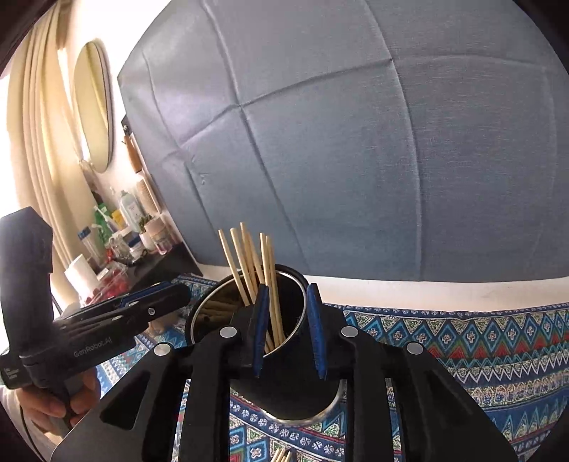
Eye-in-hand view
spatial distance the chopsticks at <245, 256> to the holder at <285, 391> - 4.7 in
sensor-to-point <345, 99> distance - 7.8 in
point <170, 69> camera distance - 10.6 in
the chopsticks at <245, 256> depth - 7.5 in
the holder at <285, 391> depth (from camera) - 5.3 in
